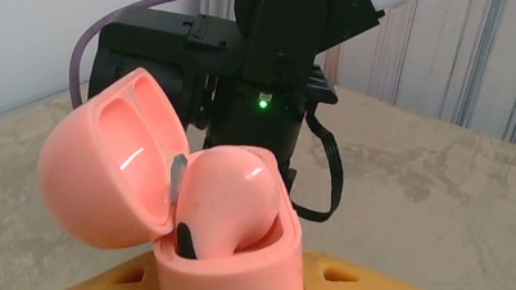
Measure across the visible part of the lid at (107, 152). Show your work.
Actual size: about 2.1 cm
Endpoints: (77, 107), (162, 234)
Size in the image = sqrt((162 - 77)^2 + (234 - 107)^2) = 153 px
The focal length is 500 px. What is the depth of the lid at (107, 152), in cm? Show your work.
Depth = focal length * actual size / size in the image = 500 * 2.1 / 153 = 6.9 cm
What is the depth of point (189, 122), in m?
0.291
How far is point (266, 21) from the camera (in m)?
0.244
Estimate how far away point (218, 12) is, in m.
0.966
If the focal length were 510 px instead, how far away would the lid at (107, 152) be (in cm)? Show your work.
Depth = focal length * actual size / size in the image = 510 * 2.1 / 153 = 7.0 cm
